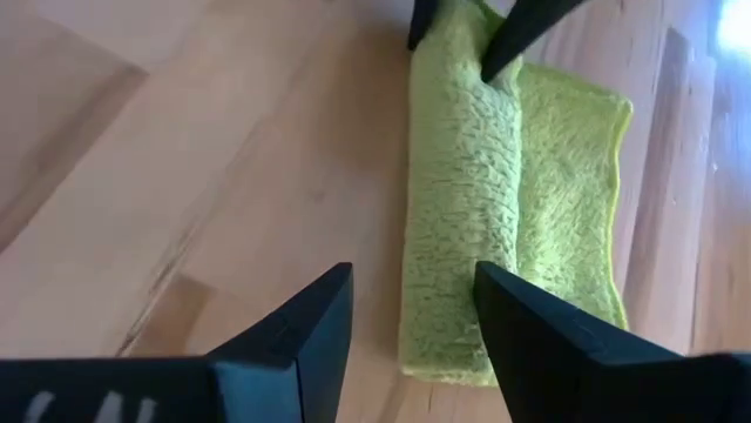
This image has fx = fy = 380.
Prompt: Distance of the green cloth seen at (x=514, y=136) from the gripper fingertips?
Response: The straight-line distance between the gripper tips and the green cloth seen at (x=514, y=136) is 0.072 m.

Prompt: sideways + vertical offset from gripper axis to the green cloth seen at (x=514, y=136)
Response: To center the green cloth seen at (x=514, y=136) on the tool axis, the gripper moves 0.042 m right and 0.032 m up.

